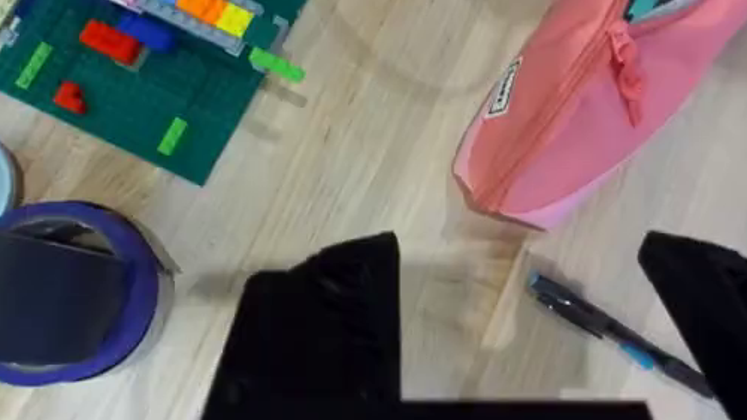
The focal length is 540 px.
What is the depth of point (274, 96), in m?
0.362
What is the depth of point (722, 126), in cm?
37.6
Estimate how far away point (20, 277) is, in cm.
21.3
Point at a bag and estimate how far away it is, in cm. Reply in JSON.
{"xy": [598, 84], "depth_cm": 28.6}
